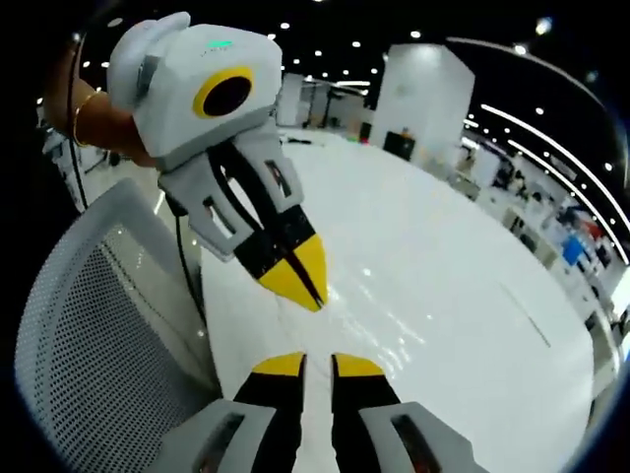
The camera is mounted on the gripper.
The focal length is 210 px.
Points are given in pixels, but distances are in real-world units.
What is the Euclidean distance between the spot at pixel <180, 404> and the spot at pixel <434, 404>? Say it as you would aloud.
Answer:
Twenty-six centimetres
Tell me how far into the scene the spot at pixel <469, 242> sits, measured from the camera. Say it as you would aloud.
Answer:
Forty-seven centimetres
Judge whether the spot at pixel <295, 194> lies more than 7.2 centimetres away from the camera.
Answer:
Yes
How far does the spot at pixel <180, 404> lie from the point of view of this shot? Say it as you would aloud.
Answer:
Twelve centimetres
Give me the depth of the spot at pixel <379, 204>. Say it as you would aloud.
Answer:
Fifty-one centimetres
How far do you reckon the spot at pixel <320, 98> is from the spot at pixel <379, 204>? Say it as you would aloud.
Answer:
Five hundred thirty-three centimetres
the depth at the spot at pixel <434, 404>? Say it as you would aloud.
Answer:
Sixteen centimetres
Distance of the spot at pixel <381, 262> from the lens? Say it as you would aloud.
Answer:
Thirty-four centimetres
